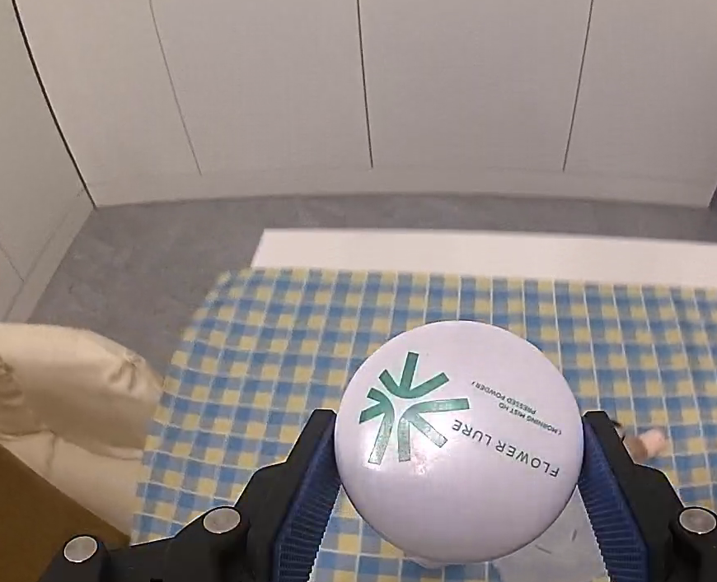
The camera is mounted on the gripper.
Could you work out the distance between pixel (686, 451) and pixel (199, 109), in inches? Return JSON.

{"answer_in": 47.3}

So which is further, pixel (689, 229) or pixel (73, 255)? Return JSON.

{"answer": "pixel (73, 255)"}

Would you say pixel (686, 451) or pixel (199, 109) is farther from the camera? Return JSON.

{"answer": "pixel (199, 109)"}

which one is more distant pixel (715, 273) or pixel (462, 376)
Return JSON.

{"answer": "pixel (715, 273)"}

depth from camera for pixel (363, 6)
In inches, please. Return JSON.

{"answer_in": 36.0}

